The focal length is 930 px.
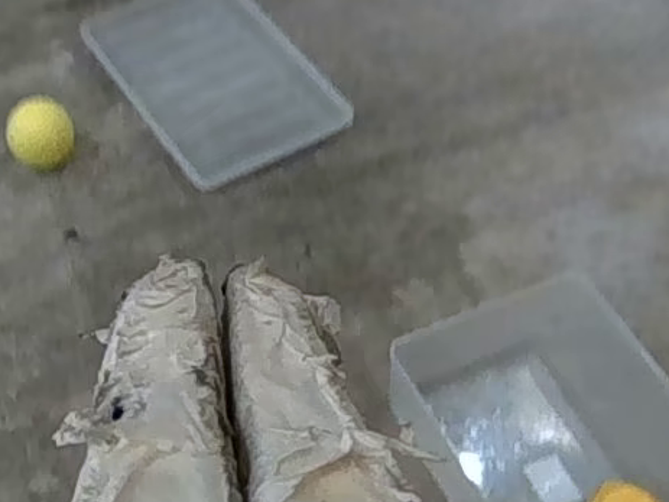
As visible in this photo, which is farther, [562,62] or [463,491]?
[562,62]

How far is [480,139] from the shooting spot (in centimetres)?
97.9

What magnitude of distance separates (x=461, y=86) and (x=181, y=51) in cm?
29.2

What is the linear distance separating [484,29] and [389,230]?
299 mm

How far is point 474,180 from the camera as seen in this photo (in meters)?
0.95

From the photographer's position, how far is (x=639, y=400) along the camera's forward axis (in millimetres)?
772

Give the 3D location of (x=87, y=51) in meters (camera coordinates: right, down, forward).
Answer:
(-0.266, -0.215, 1.002)

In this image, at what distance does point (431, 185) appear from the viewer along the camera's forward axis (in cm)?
93.6

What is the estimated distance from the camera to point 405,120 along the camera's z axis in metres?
0.98

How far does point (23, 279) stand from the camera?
0.82 m

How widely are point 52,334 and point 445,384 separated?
338mm

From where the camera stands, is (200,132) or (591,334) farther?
(200,132)

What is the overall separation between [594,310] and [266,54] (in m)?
0.44

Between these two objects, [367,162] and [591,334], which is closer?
[591,334]

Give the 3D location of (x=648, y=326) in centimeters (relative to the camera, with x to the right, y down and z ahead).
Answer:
(26.2, 6.8, 86.7)

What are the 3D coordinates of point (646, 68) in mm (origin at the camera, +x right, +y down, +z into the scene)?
(308, -181, 1061)

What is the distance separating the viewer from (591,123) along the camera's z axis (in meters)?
1.01

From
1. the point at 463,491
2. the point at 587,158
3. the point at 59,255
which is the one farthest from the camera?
the point at 587,158

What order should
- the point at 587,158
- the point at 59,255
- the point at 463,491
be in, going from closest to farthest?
the point at 463,491
the point at 59,255
the point at 587,158

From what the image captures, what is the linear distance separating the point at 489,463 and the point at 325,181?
31.1cm

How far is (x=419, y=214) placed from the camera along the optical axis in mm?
912

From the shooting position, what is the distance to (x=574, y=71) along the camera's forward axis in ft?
3.44

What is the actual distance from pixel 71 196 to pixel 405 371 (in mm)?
357
